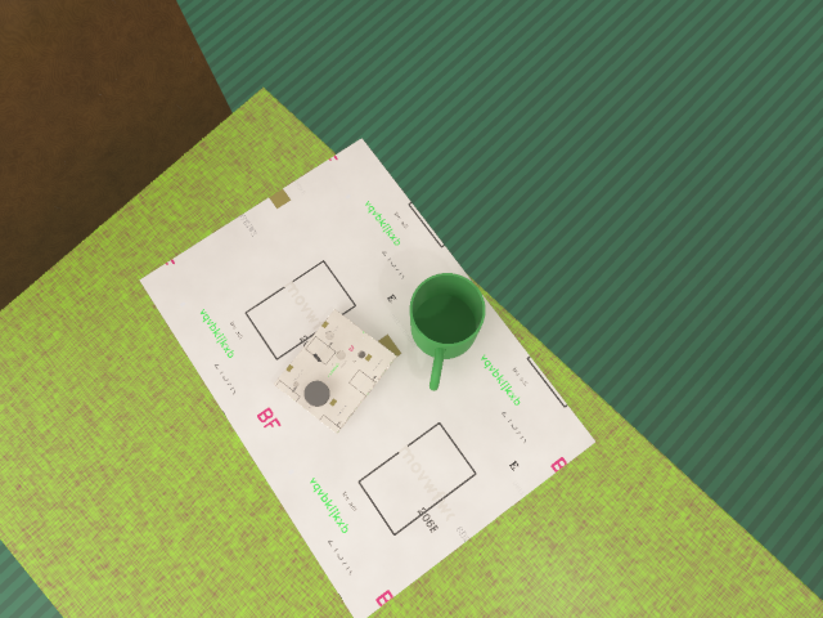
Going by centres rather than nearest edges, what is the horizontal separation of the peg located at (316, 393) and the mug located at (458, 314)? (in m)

About 0.158 metres.

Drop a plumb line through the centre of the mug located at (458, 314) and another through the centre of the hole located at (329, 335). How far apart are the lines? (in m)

About 0.127 metres.

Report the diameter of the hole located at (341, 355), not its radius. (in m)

About 0.010 metres.

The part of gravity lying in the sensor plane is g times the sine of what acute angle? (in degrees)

About 15 degrees.

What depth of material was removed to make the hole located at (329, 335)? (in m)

About 0.003 metres.

